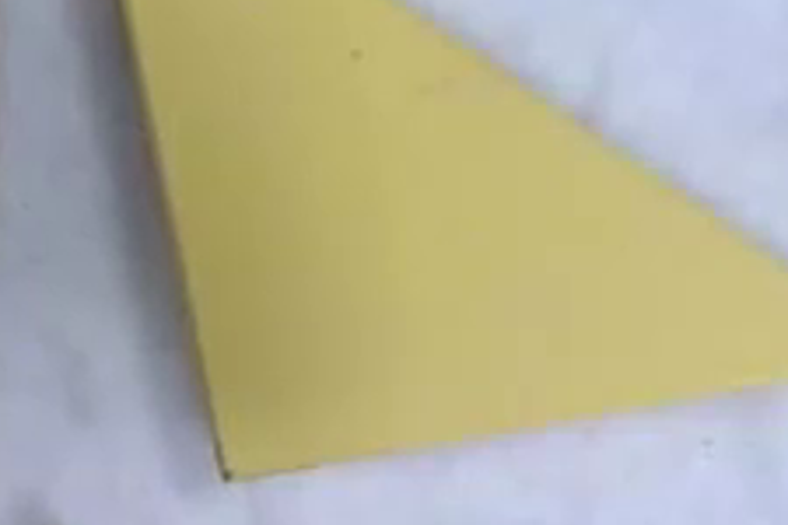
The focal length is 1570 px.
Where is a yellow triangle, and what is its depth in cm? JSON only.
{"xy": [415, 197], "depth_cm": 15.6}
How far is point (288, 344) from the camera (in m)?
0.16
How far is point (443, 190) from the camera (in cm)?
15.6
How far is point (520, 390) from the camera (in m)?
0.16
